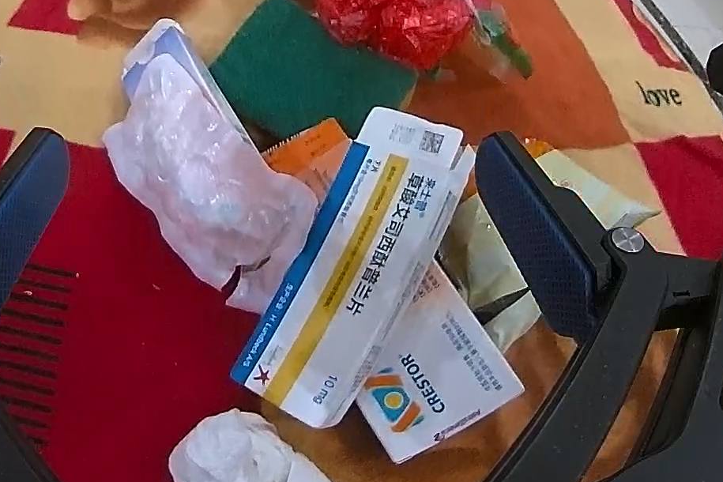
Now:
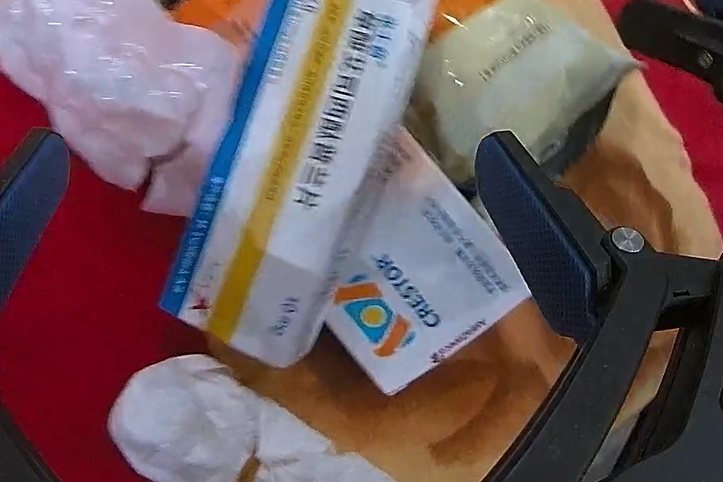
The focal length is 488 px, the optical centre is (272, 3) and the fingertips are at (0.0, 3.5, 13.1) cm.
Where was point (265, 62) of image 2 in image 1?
[335, 206]
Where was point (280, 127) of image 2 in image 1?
[341, 254]
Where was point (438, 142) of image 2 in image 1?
[467, 275]
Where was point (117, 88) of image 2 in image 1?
[219, 213]
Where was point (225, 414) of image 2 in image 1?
[266, 458]
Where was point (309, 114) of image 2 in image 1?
[364, 247]
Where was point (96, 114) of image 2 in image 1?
[199, 230]
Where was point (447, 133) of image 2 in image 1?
[475, 269]
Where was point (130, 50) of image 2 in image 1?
[233, 185]
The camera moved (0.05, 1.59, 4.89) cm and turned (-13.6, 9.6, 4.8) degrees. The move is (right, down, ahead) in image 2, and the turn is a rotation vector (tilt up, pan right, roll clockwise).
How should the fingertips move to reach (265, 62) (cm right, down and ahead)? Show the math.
Same point in image 1: (335, 206)
Lens distortion: too large to triangulate
Depth by eye ≈ 14.0 cm
Right of the camera = (x − centre x) × depth ÷ focal length = (265 − 272) × 14.0 ÷ 488 = -0.2 cm
Down from the camera = (y − centre y) × depth ÷ focal length = (62 − 3) × 14.0 ÷ 488 = 1.7 cm
From the fingertips = (right, down, depth) − fingertips = (-0.2, 1.7, 14.0) − (0.0, 3.5, 13.1) = (-0.2, -1.8, 0.9) cm
Between the fingers? maybe
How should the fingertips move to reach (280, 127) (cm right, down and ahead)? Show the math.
Same point in image 1: (341, 254)
Lens distortion: too large to triangulate
Depth by eye ≈ 13.2 cm
Right of the camera = (x − centre x) × depth ÷ focal length = (280 − 272) × 13.2 ÷ 488 = 0.2 cm
Down from the camera = (y − centre y) × depth ÷ focal length = (127 − 3) × 13.2 ÷ 488 = 3.4 cm
From the fingertips = (right, down, depth) − fingertips = (0.2, 3.4, 13.2) − (0.0, 3.5, 13.1) = (0.2, -0.1, 0.1) cm
Between the fingers? yes
